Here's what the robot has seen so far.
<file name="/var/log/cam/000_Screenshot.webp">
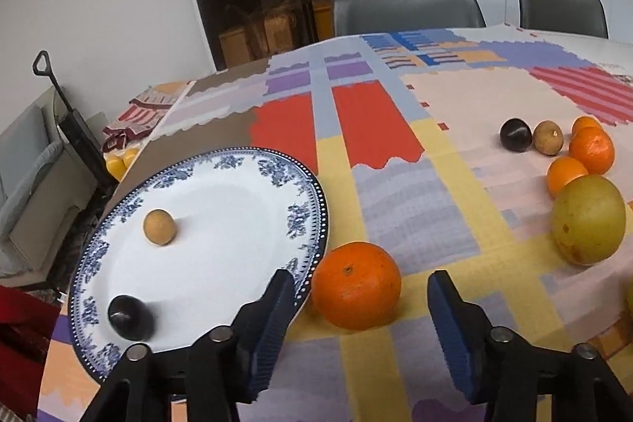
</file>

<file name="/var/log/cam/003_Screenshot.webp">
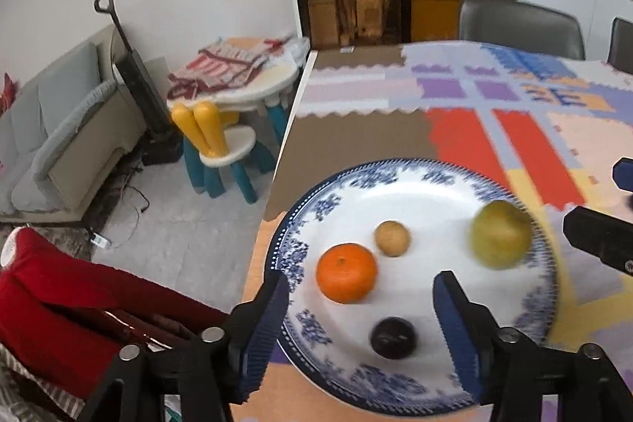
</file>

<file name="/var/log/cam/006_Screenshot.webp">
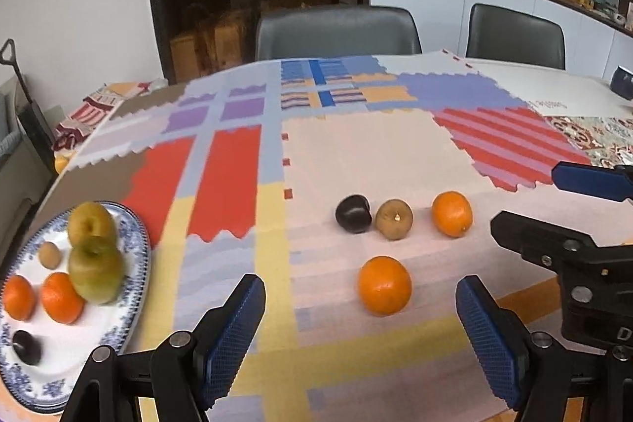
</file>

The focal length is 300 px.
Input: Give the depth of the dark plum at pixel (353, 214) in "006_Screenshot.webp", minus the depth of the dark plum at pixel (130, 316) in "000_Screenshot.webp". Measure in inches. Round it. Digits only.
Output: 4
